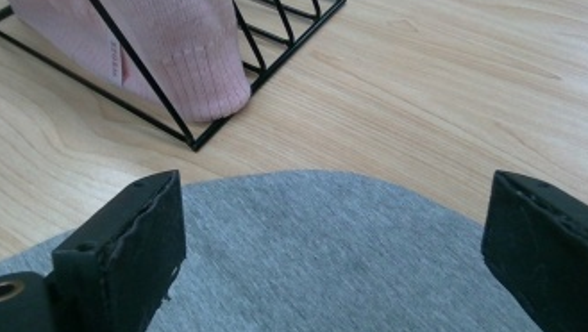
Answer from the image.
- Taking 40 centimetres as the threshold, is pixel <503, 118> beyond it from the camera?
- no
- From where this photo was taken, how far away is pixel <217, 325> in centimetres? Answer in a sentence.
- It's 15.0 centimetres away.
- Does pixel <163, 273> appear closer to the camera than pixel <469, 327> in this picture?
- yes
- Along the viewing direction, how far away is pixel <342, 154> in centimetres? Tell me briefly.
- Close to 20.1 centimetres.
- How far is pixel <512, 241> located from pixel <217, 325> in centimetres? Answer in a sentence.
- It comes to 11.1 centimetres.
